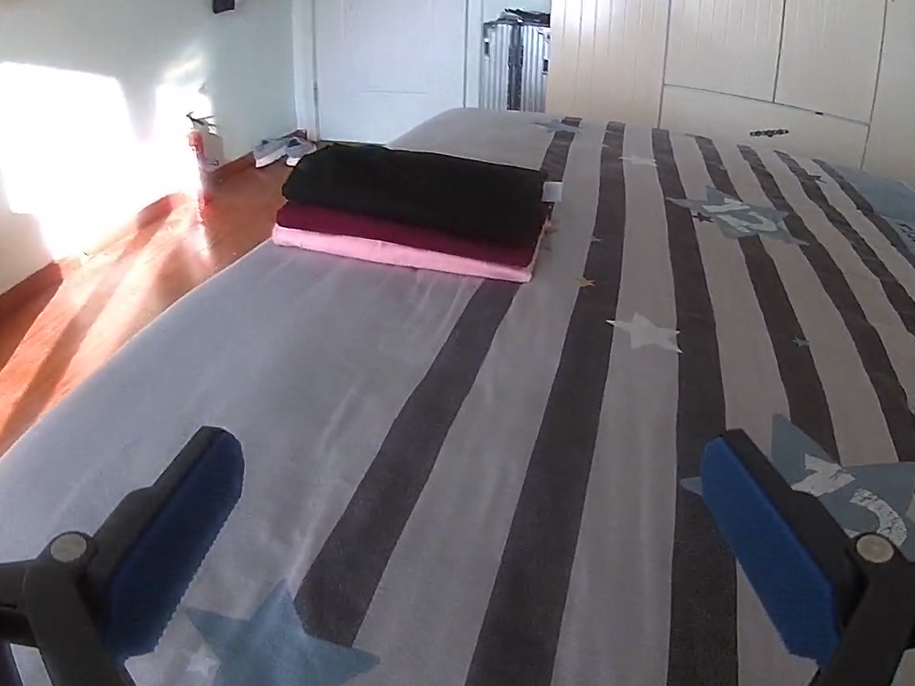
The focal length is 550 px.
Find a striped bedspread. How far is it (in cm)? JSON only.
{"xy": [466, 603], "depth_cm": 25.1}
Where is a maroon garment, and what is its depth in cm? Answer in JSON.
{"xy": [307, 217], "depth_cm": 59.2}
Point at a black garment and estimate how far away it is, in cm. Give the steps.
Position in the image: (421, 189)
Endpoints: (294, 170), (545, 211)
Apparent size = sqrt((545 - 294)^2 + (211 - 170)^2) = 254 px
True size ≈ 28.7 cm
Depth = focal length * true size / apparent size = 550 * 28.7 / 254 = 62.1 cm
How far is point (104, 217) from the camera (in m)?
1.552
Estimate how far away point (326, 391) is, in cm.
40.2
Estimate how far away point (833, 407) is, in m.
0.382
